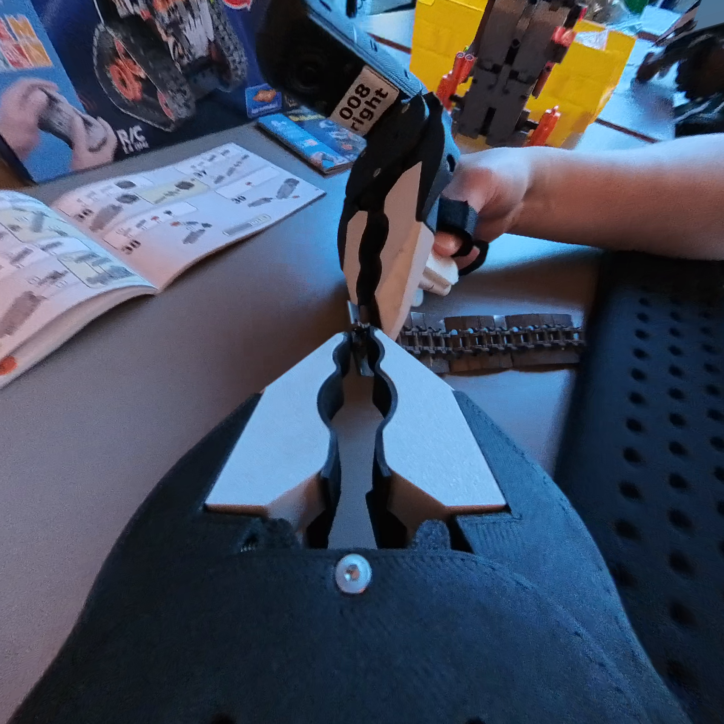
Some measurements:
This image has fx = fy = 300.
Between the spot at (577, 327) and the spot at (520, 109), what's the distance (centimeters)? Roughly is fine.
I'd say 23cm.

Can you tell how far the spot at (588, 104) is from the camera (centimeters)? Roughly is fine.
The camera is 39cm from the spot at (588, 104).

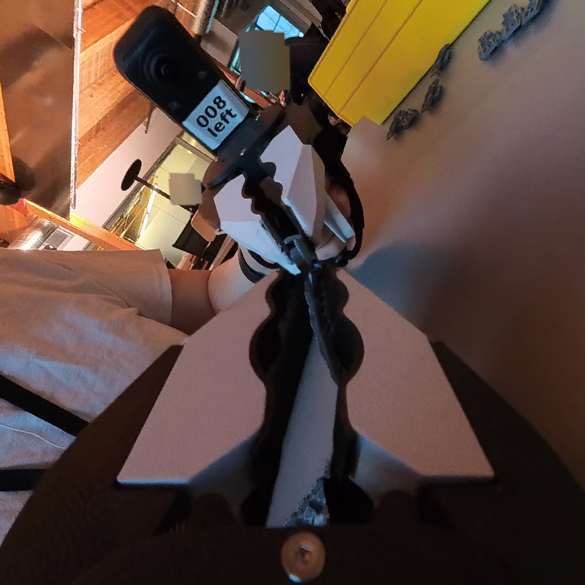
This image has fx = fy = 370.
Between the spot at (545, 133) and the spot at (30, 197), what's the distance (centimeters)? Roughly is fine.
I'd say 554cm.

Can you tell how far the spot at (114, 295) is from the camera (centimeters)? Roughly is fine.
The camera is 42cm from the spot at (114, 295).

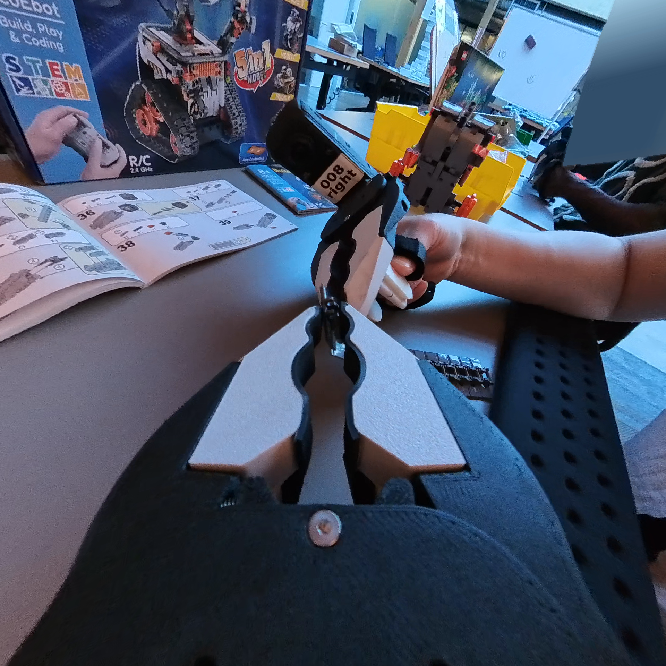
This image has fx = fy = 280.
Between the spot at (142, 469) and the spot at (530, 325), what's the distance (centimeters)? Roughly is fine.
I'd say 36cm.

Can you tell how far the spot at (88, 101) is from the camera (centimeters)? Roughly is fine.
The camera is 24cm from the spot at (88, 101).

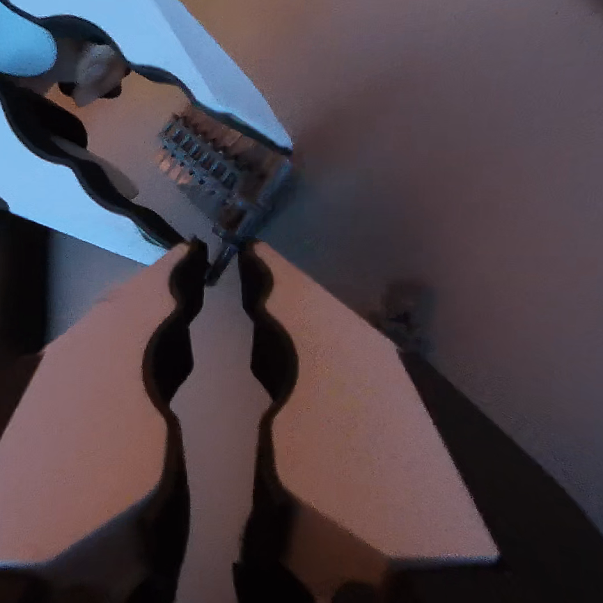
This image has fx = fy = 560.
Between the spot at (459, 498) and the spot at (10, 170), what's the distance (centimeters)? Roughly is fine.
I'd say 15cm.

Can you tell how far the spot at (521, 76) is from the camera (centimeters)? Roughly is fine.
The camera is 17cm from the spot at (521, 76).

